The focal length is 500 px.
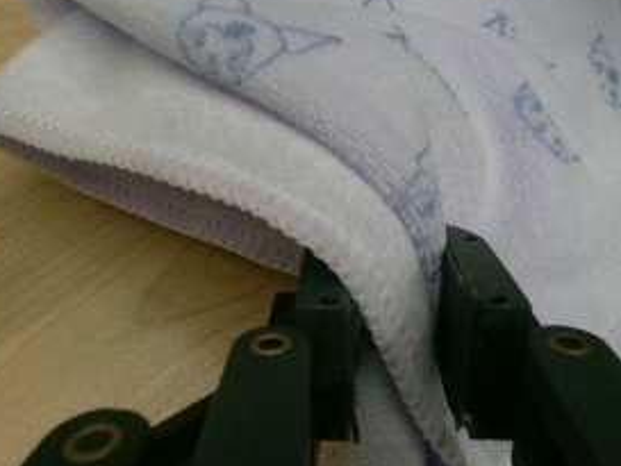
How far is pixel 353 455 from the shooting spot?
0.287 ft

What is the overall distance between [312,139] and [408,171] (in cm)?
1.8

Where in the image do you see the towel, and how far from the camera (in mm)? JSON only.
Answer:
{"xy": [494, 112], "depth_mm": 122}

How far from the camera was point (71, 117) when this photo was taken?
0.090 metres

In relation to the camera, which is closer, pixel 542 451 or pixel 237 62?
pixel 542 451

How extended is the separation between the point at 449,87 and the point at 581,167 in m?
0.041

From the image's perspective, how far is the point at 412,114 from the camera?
9.7 centimetres

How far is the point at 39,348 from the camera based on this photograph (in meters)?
0.112

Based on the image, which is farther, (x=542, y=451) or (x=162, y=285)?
(x=162, y=285)

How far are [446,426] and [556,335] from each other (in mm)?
30

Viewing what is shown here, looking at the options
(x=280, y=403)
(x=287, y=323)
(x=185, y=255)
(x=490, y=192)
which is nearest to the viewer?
(x=280, y=403)

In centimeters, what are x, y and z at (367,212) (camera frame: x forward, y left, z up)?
(8.2, -1.0, 0.3)

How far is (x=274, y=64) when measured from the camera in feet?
0.291

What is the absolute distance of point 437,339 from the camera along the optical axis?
0.091m

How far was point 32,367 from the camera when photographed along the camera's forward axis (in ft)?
0.359

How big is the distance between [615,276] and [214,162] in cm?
9.5

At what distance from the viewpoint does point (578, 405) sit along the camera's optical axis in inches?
2.21

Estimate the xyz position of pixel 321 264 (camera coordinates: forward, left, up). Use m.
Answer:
(0.087, -0.002, -0.006)
